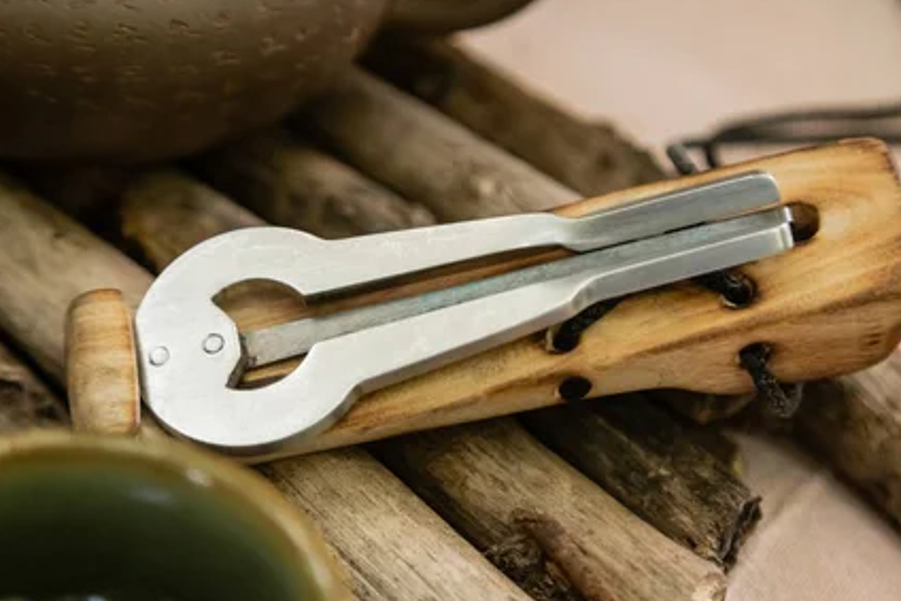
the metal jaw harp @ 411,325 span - 9.0cm
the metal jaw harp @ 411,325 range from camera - 28.3cm
